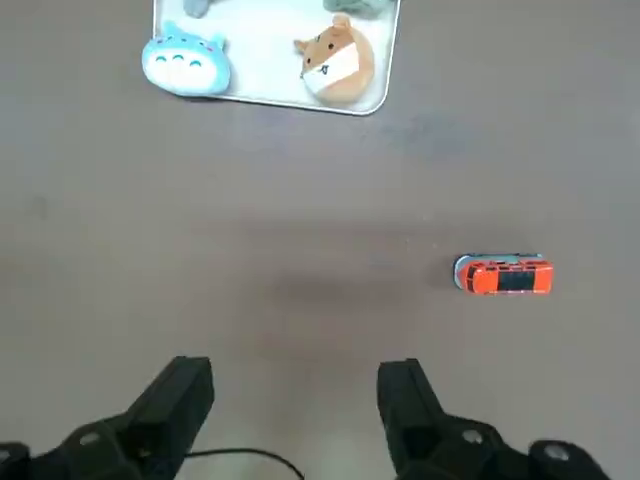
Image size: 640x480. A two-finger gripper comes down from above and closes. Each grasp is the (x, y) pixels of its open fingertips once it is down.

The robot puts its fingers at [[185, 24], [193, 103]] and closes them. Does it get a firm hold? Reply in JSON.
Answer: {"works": true}

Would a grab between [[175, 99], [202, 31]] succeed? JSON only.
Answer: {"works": true}

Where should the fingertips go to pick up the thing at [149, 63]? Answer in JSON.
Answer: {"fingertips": [[167, 97], [206, 33]]}

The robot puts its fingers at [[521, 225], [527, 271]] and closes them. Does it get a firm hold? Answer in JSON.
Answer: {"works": false, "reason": "finger_hits_object"}

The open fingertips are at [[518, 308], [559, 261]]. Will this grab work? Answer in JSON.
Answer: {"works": false, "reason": "slips"}

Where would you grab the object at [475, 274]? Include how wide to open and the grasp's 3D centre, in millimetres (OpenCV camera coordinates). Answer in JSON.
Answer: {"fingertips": [[497, 244], [502, 299]], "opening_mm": 83, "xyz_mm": [253, 40, 549]}

